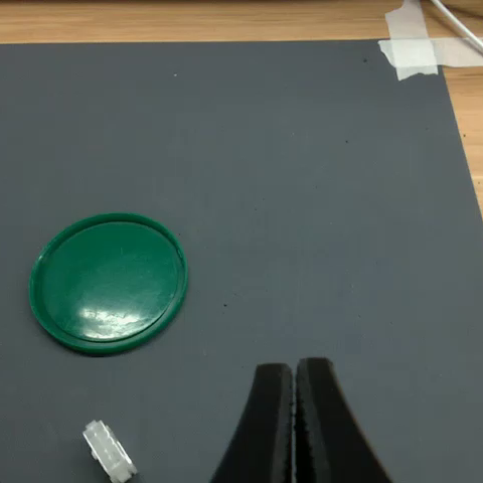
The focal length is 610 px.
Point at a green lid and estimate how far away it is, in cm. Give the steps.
Pixel: (109, 282)
Edges: (29, 284), (187, 284)
Apparent size = 187 - 29 = 158 px
Actual size: about 8.6 cm
Depth = focal length * actual size / apparent size = 610 * 8.6 / 158 = 33.2 cm
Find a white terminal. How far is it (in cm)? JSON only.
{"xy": [109, 450], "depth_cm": 27.9}
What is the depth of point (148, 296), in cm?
33.8
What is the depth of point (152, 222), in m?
0.361
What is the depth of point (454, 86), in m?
0.430
